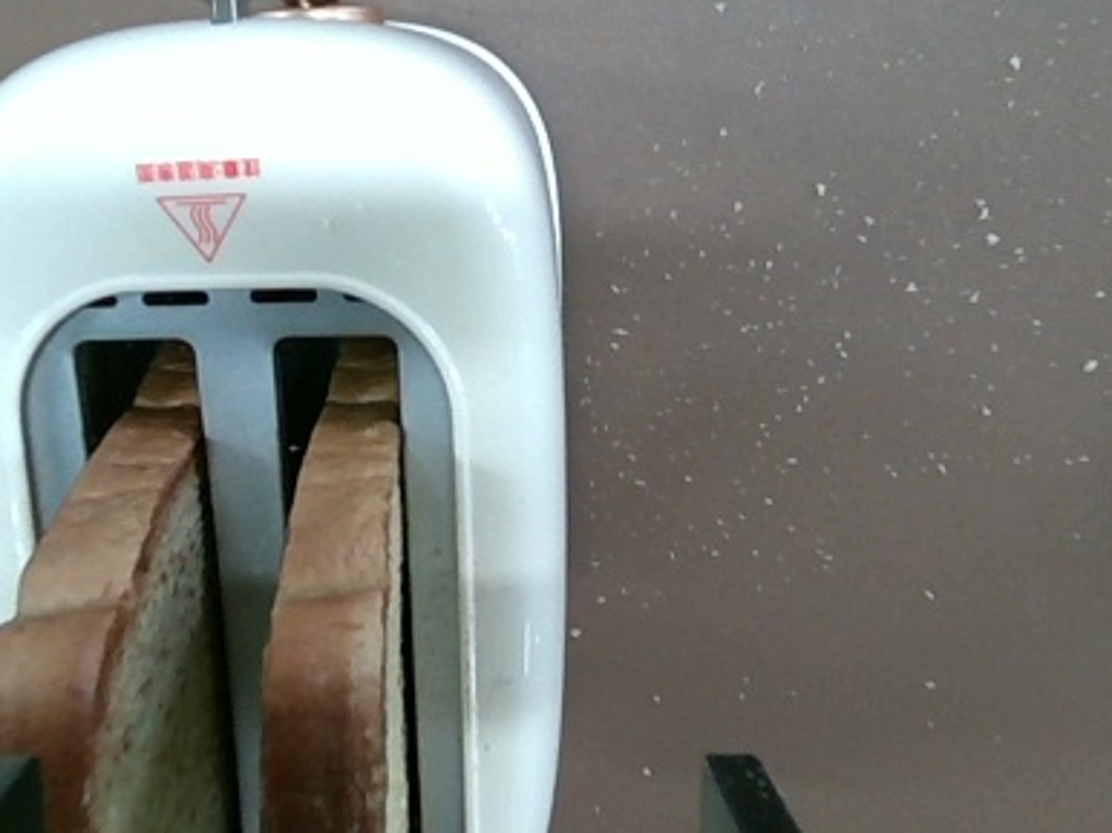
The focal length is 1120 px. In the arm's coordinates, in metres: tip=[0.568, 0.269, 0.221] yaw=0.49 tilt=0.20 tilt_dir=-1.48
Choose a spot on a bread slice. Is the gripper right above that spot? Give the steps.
Bread slice: at (335, 762)
Going straight down, the gripper lands at: (374, 778)
Offset right in the image: about -0.006 m
Offset up in the image: about 0.004 m
Image right, in the arm's axes = (cos(yaw), sin(yaw)) = (cos(0.49), sin(0.49)) = (0.882, 0.471)
Image up, in the arm's axes = (-sin(yaw), cos(yaw)) = (-0.471, 0.882)
Move = offset right * image right + offset up * image up = -0.006 * (0.882, 0.471) + 0.004 * (-0.471, 0.882) = (-0.007, 0.001) m
Target = tip + move = (0.568, 0.269) + (-0.007, 0.001) = (0.561, 0.270) m
Distance to move = sqrt((-0.007)^2 + 0.001^2) = 0.007 m
Lined up (within 0.02 m)? 0.007 < 0.02, so yes
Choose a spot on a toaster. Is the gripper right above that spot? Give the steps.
Toaster: at (246, 185)
Going straight down, the gripper lands at: (374, 778)
Offset right in the image: about -0.031 m
Offset up in the image: about 0.079 m
Image right, in the arm's axes = (cos(yaw), sin(yaw)) = (cos(0.49), sin(0.49)) = (0.882, 0.471)
Image up, in the arm's axes = (-sin(yaw), cos(yaw)) = (-0.471, 0.882)
Move = offset right * image right + offset up * image up = -0.031 * (0.882, 0.471) + 0.079 * (-0.471, 0.882) = (-0.065, 0.055) m
Target = tip + move = (0.568, 0.269) + (-0.065, 0.055) = (0.503, 0.324) m
Distance to move = sqrt((-0.065)^2 + 0.055^2) = 0.085 m
Lined up (within 0.02 m)? 0.085 >= 0.02, so no
